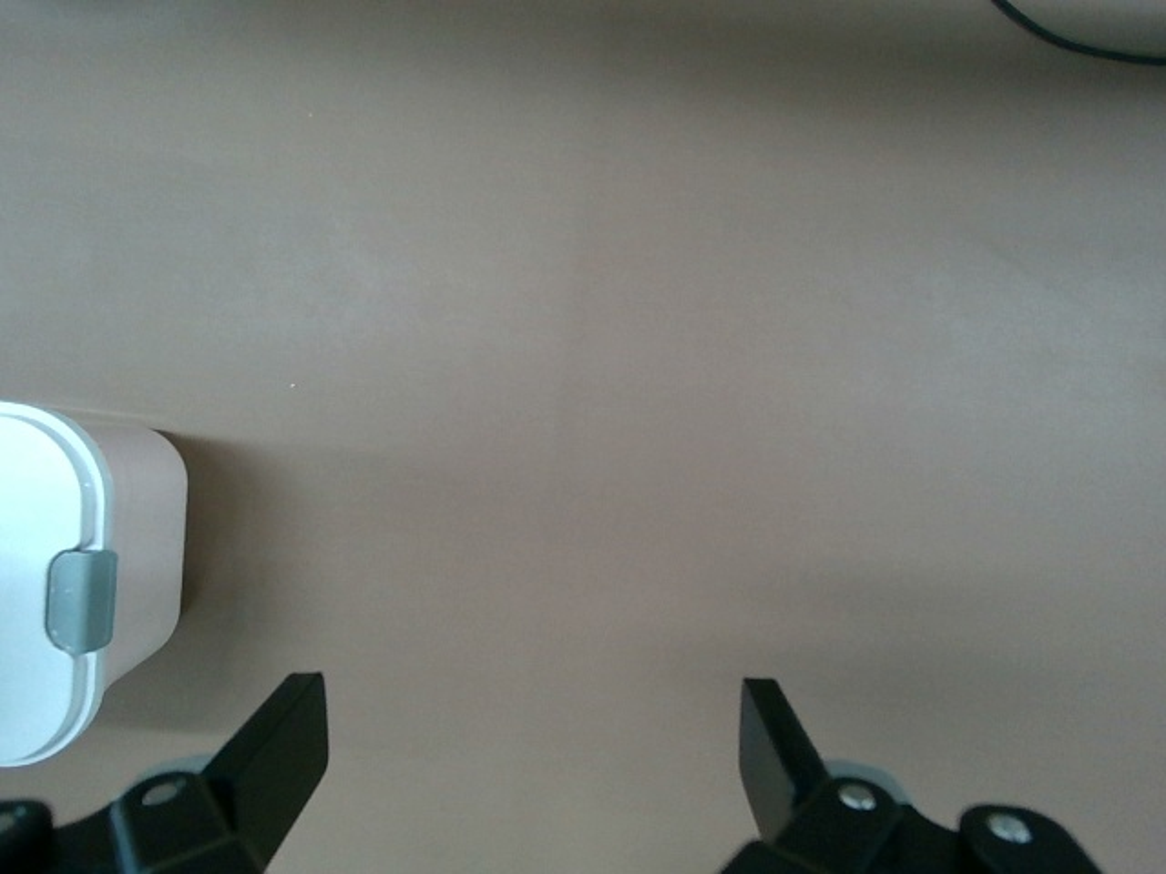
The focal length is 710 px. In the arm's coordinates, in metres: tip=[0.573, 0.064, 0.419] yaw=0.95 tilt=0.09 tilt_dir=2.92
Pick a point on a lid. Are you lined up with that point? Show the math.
Lid: at (59, 565)
Where the gripper would land: (587, 493)
Gap right in the picture ~ -0.323 m
Gap up in the picture ~ -0.023 m
Picture right, in the arm's axes = (cos(yaw), sin(yaw)) = (cos(0.95), sin(0.95)) = (0.582, 0.813)
Picture up, in the arm's axes = (-sin(yaw), cos(yaw)) = (-0.813, 0.582)
Move = gap right * picture right + gap up * picture up = -0.323 * (0.582, 0.813) + (-0.023) * (-0.813, 0.582) = (-0.169, -0.276) m
Goal = tip + move = (0.573, 0.064) + (-0.169, -0.276) = (0.404, -0.212) m
Distance to move = sqrt((-0.169)**2 + (-0.276)**2) = 0.324 m
Lined up (within 0.02 m)? 0.324 >= 0.02, so no
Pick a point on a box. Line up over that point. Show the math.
Box: at (95, 492)
Where the gripper would land: (587, 493)
Gap right in the picture ~ -0.310 m
Gap up in the picture ~ 0.021 m
Picture right, in the arm's axes = (cos(yaw), sin(yaw)) = (cos(0.95), sin(0.95)) = (0.582, 0.813)
Picture up, in the arm's axes = (-sin(yaw), cos(yaw)) = (-0.813, 0.582)
Move = gap right * picture right + gap up * picture up = -0.310 * (0.582, 0.813) + 0.021 * (-0.813, 0.582) = (-0.197, -0.240) m
Goal = tip + move = (0.573, 0.064) + (-0.197, -0.240) = (0.376, -0.176) m
Distance to move = sqrt((-0.197)**2 + (-0.240)**2) = 0.310 m
Already lined up (within 0.02 m)? 0.310 >= 0.02, so no
